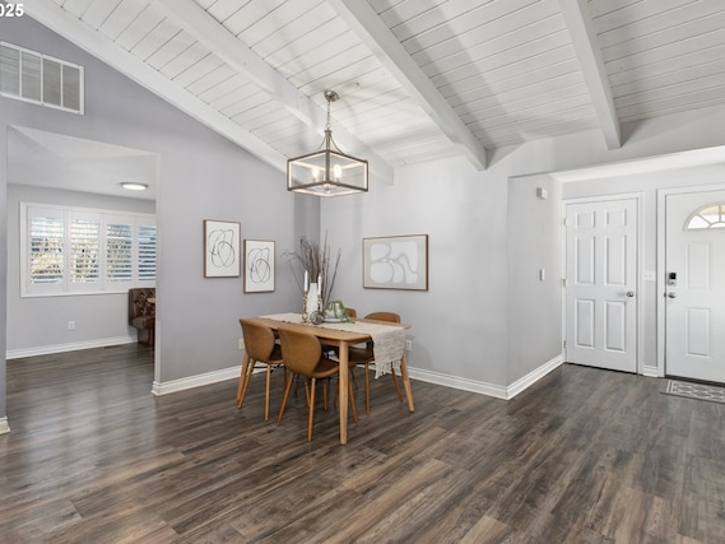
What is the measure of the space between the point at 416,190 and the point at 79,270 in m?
5.02

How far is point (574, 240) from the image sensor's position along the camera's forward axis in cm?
495

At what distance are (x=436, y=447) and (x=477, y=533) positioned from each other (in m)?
0.87

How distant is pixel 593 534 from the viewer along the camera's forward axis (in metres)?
1.87

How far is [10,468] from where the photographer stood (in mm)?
2520

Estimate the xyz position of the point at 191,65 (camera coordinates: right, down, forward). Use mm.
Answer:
(-1425, -1728, 3488)

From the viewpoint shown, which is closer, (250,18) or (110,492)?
(110,492)

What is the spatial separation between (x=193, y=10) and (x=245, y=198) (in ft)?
6.63

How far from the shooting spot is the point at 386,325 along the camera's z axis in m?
3.54

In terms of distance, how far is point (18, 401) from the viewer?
3733mm

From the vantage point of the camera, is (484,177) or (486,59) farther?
(484,177)

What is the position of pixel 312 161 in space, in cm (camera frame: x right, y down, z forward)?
(-37, -83, 310)

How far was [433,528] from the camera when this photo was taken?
6.34 feet

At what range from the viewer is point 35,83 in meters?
3.18

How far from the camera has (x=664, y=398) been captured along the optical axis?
3.71 meters

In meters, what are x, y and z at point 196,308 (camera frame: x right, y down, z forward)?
(-1.67, 0.37, 4.21)

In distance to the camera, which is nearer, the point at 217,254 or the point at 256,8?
the point at 256,8

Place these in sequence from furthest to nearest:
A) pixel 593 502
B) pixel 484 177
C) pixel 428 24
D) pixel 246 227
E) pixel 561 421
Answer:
1. pixel 246 227
2. pixel 484 177
3. pixel 561 421
4. pixel 428 24
5. pixel 593 502

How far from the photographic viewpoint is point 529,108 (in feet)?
10.2

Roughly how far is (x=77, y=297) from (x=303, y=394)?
4143 millimetres

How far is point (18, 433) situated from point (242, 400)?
1552mm

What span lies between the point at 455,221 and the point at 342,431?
232 cm

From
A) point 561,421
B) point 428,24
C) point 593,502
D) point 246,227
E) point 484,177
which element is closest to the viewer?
point 593,502
